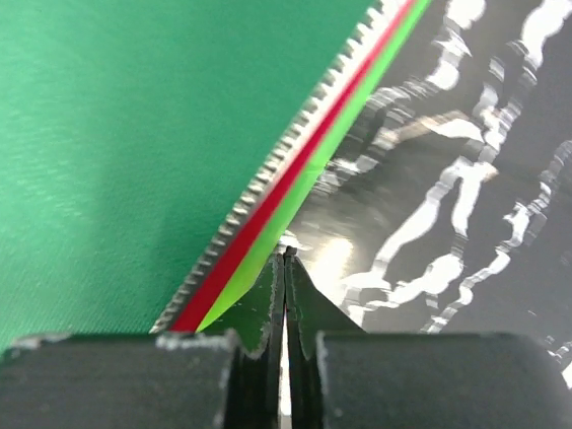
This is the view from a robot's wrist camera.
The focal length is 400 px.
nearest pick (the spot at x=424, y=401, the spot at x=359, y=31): spot at x=424, y=401
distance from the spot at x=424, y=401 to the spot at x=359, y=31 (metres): 0.140
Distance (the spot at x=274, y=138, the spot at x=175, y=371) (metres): 0.122
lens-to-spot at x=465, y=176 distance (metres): 0.168
